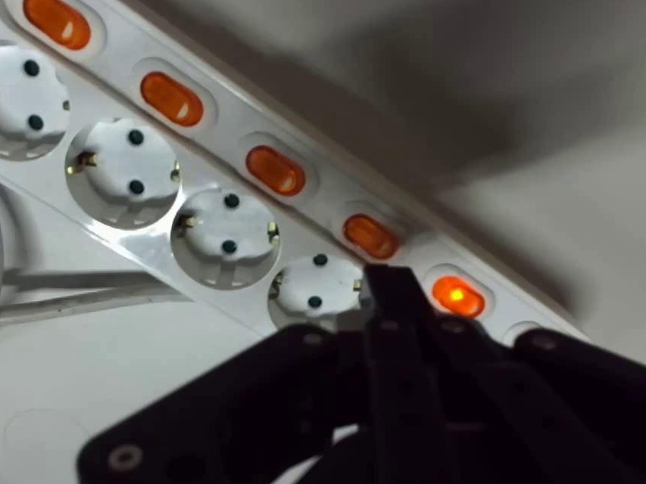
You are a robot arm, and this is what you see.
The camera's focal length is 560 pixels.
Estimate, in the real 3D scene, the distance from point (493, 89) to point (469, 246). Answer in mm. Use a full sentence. Point (469, 246) lies at a distance from point (493, 89) of about 62 millimeters.
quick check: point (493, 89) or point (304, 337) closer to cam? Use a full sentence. Of point (493, 89) and point (304, 337), the camera is closer to point (304, 337).
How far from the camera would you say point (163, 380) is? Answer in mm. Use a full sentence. The camera sees point (163, 380) at a depth of 263 millimeters.
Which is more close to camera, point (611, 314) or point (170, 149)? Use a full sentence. In this photo, of point (611, 314) and point (170, 149), the one closer to the camera is point (170, 149).
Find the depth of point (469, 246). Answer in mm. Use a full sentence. From the viewpoint of this photo, point (469, 246) is 217 millimeters away.
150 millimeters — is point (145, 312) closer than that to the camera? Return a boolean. False
